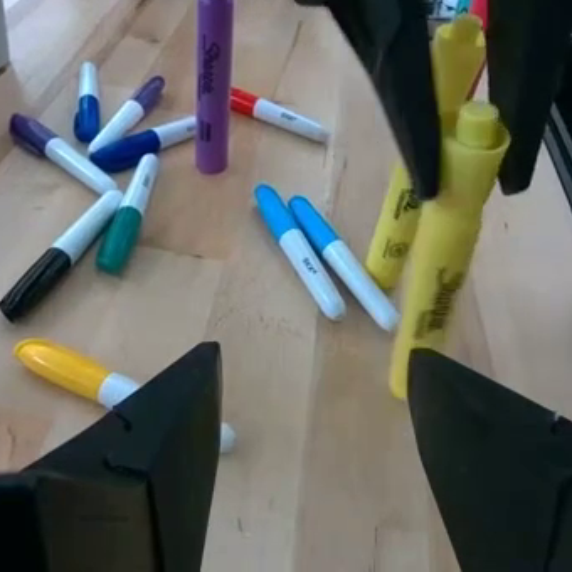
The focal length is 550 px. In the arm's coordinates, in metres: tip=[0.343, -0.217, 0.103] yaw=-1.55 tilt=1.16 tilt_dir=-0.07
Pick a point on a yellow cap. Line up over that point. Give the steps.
Yellow cap: at (93, 376)
Where the gripper would land: (248, 541)
Offset right in the image ≈ -0.059 m
Offset up in the image ≈ 0.049 m
Image right, in the arm's axes = (cos(yaw), sin(yaw)) = (cos(-1.55), sin(-1.55)) = (0.021, -1.000)
Image up, in the arm's axes = (-sin(yaw), cos(yaw)) = (1.000, 0.021)
Move = offset right * image right + offset up * image up = -0.059 * (0.021, -1.000) + 0.049 * (1.000, 0.021) = (0.048, 0.060) m
New position = tip + move = (0.343, -0.217) + (0.048, 0.060) = (0.391, -0.157) m
Distance to move = sqrt(0.048^2 + 0.060^2) = 0.077 m
Lined up before the move (within 0.02 m)? 0.077 >= 0.02, so no
